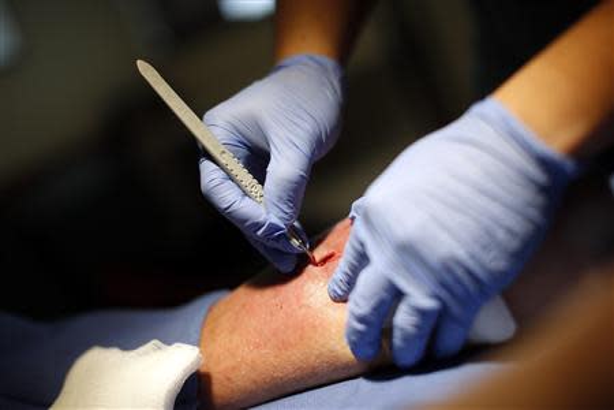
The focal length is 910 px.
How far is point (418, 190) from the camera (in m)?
0.520
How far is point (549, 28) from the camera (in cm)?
69.0
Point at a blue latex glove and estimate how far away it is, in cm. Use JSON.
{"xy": [446, 234], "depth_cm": 51.5}
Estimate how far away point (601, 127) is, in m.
0.496
